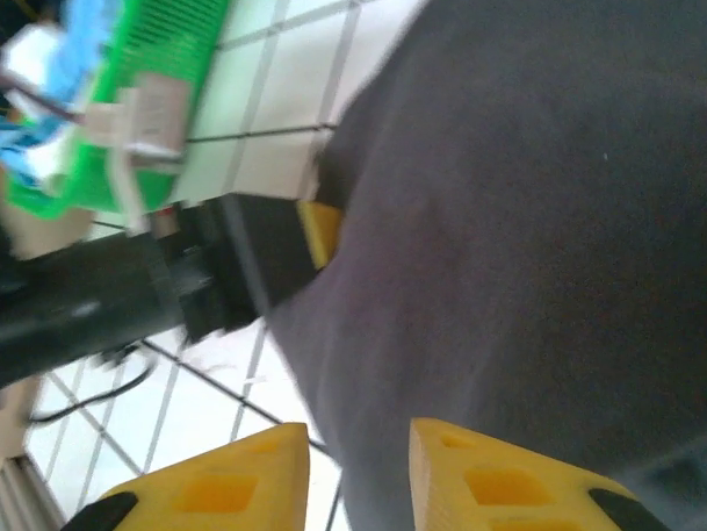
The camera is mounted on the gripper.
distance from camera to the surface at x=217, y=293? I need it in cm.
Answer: 21.0 centimeters.
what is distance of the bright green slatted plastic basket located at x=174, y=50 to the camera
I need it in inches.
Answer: 16.8 inches.
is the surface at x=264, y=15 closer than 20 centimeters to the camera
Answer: No.
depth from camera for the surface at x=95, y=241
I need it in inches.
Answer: 8.9 inches.
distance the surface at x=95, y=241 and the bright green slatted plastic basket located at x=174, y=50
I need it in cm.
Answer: 27.7 centimeters.
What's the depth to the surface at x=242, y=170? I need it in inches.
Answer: 15.2 inches.
